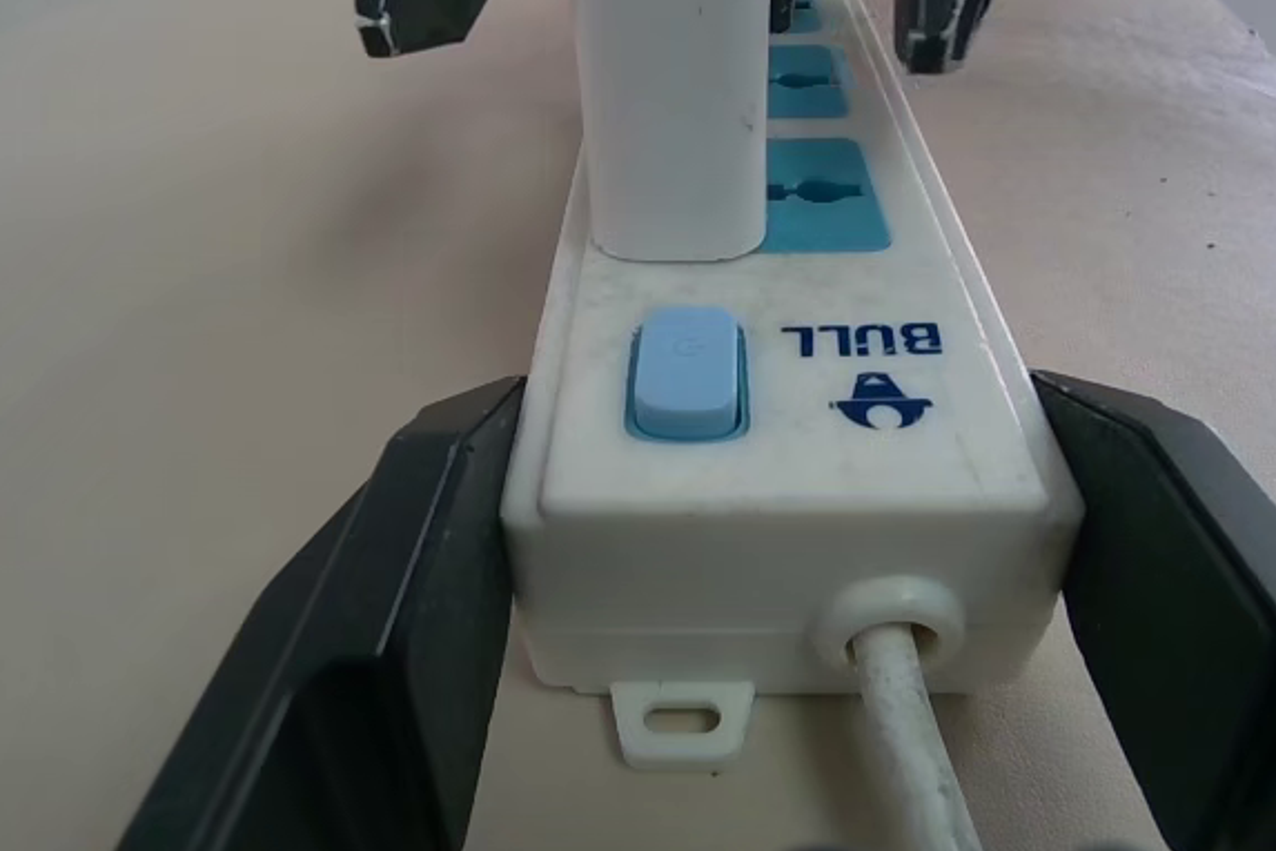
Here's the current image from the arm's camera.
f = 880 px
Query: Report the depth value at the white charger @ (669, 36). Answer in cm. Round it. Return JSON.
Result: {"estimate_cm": 10}
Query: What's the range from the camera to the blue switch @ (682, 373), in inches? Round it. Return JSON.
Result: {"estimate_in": 4}
